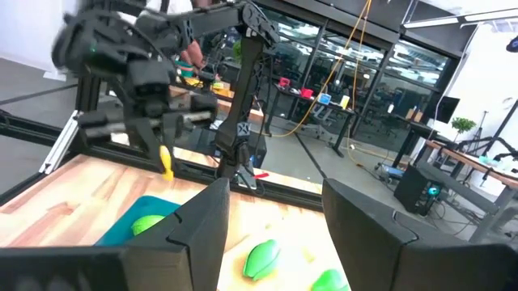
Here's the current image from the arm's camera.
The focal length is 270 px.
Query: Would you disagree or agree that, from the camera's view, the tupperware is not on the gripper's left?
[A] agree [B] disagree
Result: B
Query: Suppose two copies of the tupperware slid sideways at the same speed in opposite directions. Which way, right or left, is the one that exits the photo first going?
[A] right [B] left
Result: B
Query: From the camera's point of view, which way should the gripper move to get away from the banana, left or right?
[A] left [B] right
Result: B
